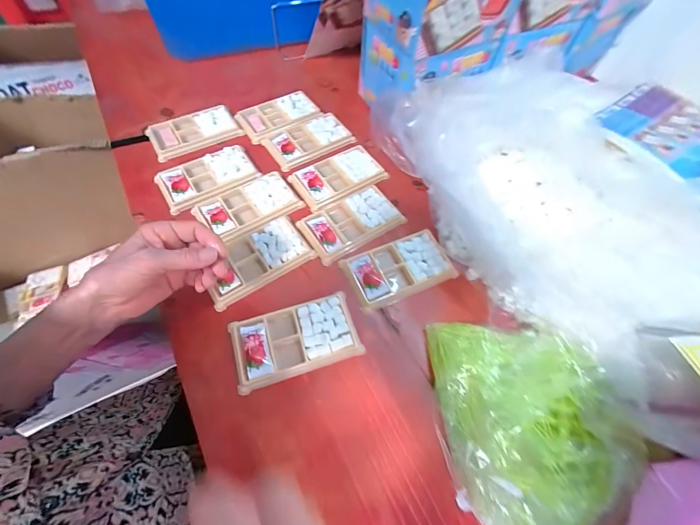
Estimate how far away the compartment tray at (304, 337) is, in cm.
34.6
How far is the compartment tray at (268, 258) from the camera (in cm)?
39.8
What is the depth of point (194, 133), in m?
0.489
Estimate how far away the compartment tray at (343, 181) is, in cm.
46.8
